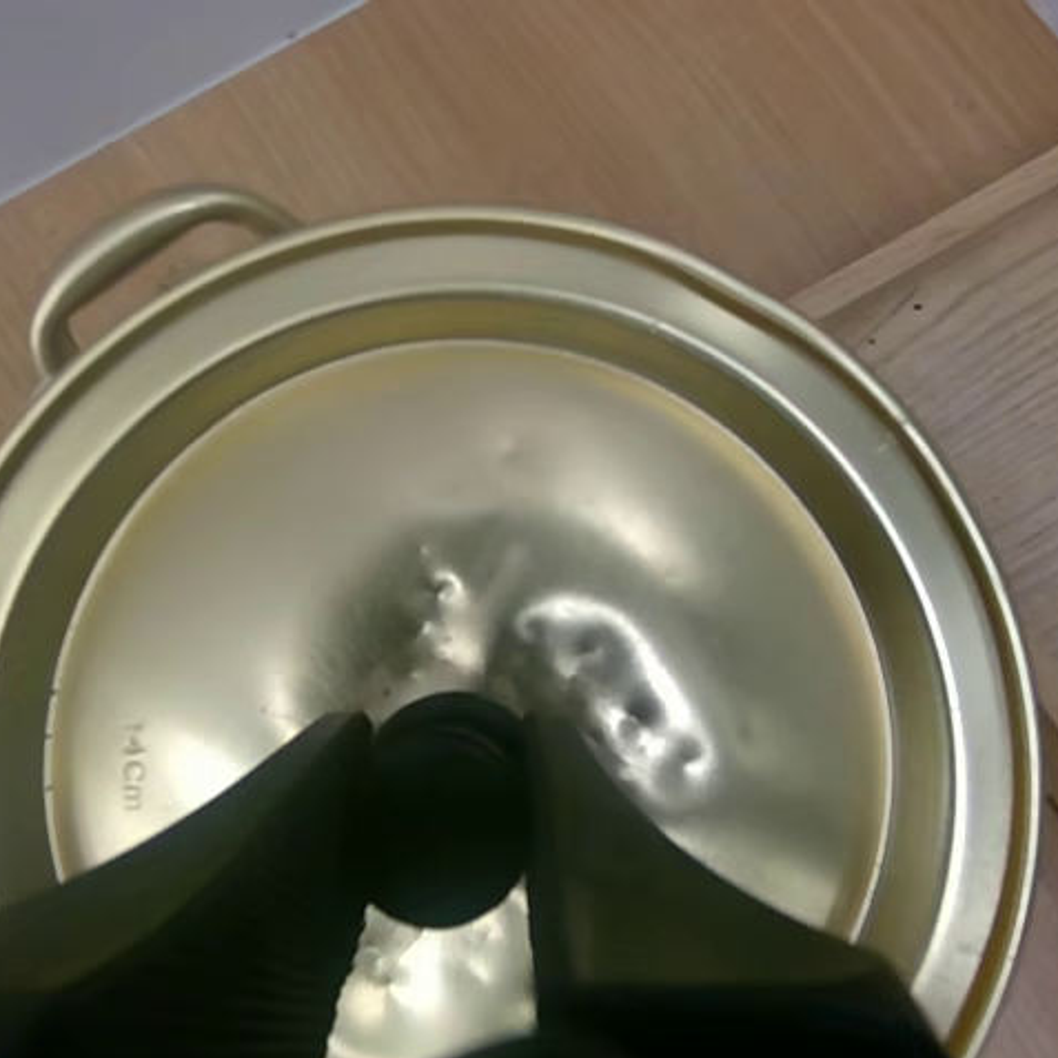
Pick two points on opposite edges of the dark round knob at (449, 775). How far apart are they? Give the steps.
Physical span ≈ 3.2 cm
Edges: (449, 693), (449, 928)
Span in pixels = 928 - 693 = 235 px
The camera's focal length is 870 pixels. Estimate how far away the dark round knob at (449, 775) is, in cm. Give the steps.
Depth = focal length * physical span / span in pixels = 870 * 3.2 / 235 = 11.8 cm
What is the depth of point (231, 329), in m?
0.137
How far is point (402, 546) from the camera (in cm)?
14.2
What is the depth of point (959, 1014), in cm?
12.9
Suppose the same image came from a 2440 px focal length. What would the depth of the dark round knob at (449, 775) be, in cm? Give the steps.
Depth = focal length * physical span / span in pixels = 2440 * 3.2 / 235 = 33.2 cm
